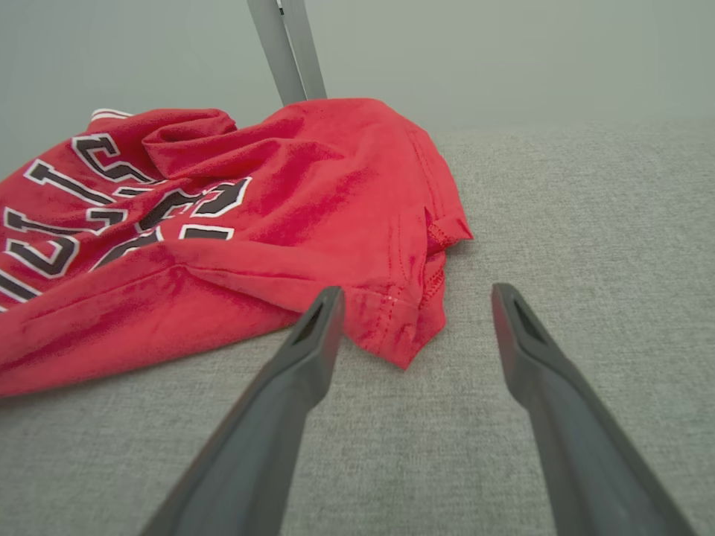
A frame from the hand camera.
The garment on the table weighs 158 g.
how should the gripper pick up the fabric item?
Pinch a raised fold or edge, lift slowly
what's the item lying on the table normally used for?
Wearing as clothing
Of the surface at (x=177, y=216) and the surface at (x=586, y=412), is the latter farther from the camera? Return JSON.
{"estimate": false}
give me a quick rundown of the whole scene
A crumpled red garment with white, black-outlined lettering lies on a grey textured surface, towards the left. Two dark gripper fingers reach in from the bottom, open and with nothing held between them. Behind is a plain pale backdrop with a grey metal-looking post at the top.
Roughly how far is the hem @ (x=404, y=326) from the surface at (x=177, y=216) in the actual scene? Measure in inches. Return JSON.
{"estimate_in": 6.4}
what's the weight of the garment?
158 g
